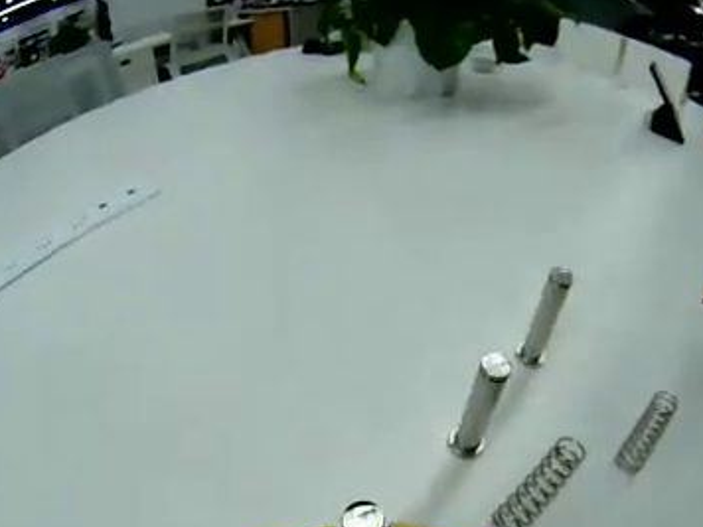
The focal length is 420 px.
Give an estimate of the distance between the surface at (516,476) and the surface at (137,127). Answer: 685 millimetres
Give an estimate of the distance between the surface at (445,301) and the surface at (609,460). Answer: 134 millimetres
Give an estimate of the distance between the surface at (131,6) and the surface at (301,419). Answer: 5073 millimetres
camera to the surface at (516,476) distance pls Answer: 160 millimetres
